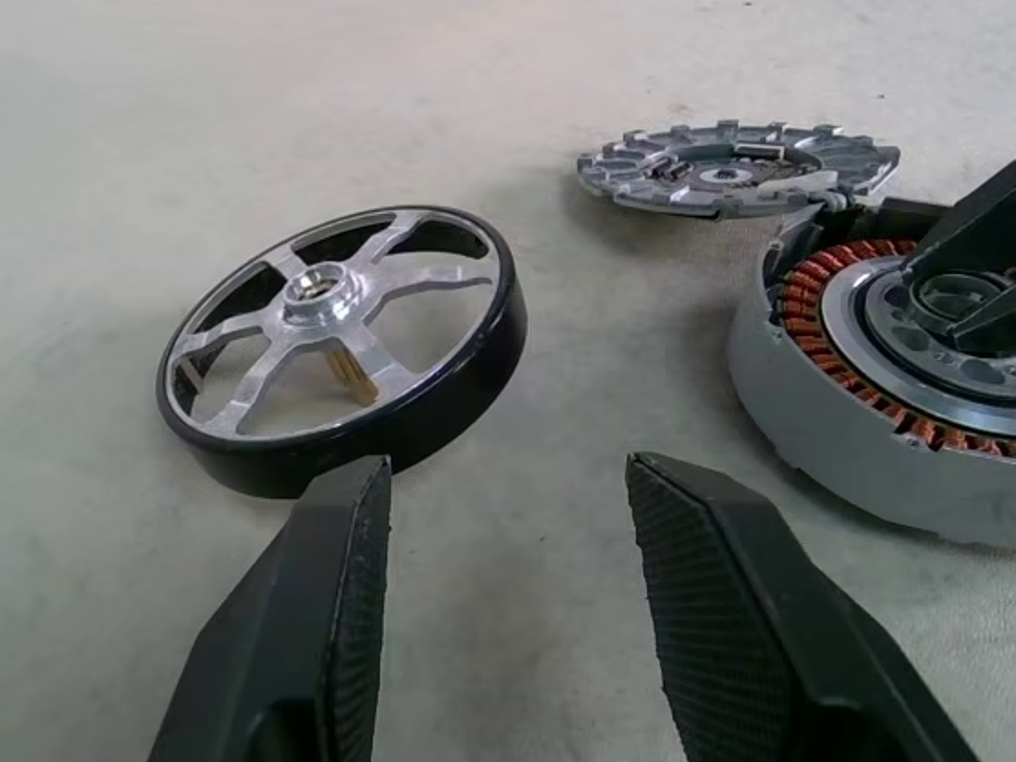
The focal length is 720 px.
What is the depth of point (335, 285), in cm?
16.0
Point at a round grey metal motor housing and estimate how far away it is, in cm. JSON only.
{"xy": [952, 492], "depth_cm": 13.3}
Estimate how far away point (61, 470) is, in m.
0.164
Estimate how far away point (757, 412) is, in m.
0.159
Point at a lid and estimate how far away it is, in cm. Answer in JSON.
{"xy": [726, 170], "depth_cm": 20.9}
